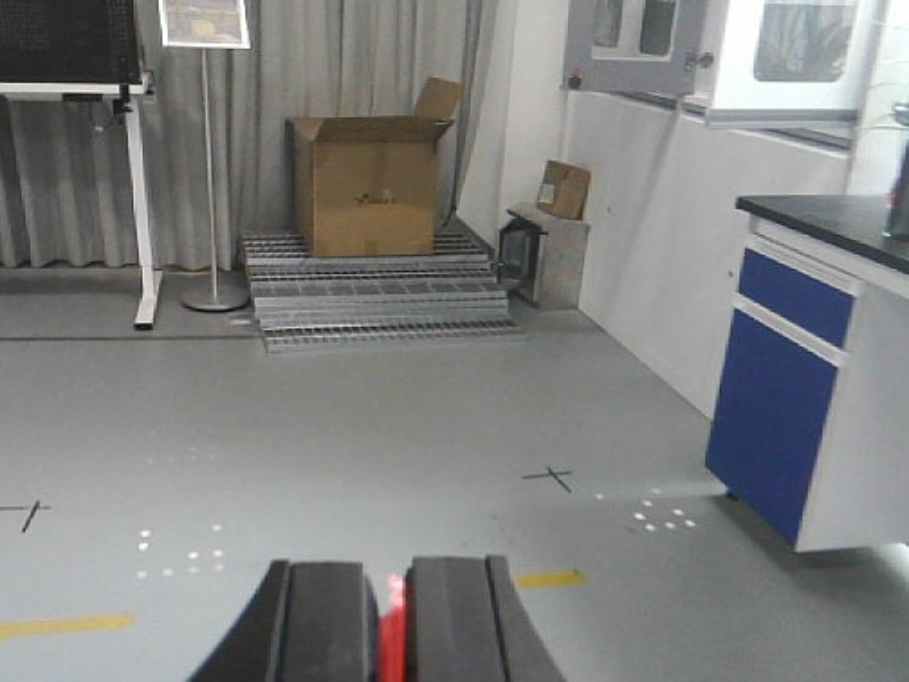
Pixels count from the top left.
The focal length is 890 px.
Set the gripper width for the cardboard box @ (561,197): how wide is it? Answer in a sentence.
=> The width across the cardboard box @ (561,197) works out to 0.20m.
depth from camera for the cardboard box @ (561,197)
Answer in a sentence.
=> The range from the camera to the cardboard box @ (561,197) is 3.50m.
